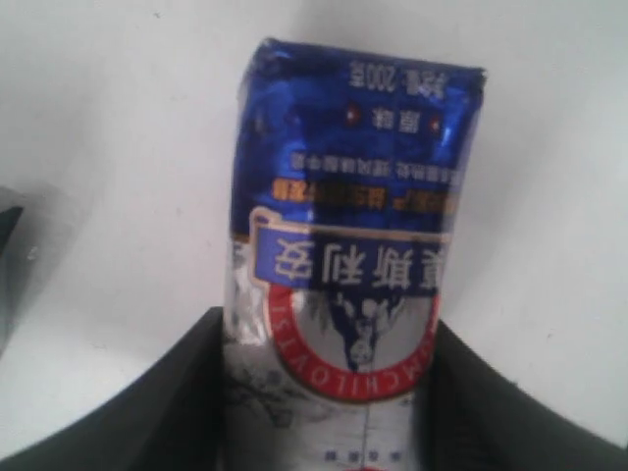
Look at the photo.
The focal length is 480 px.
Input: is the blue-and-silver packet @ (357, 177) further away than 0.043 m from cam
Answer yes or no.
Output: yes
Input: is the spot at pixel (317, 219) further away than 0.03 m from cam
Answer yes or no.
Output: yes
Input: is the spot at pixel (272, 442) further away than 0.03 m from cam
Answer yes or no.
Output: yes
Input: is the spot at pixel (150, 132) further away than 0.06 m from cam
Answer yes or no.
Output: yes
Input: is the spot at pixel (530, 73) further away than 0.11 m from cam
Answer yes or no.
Output: yes
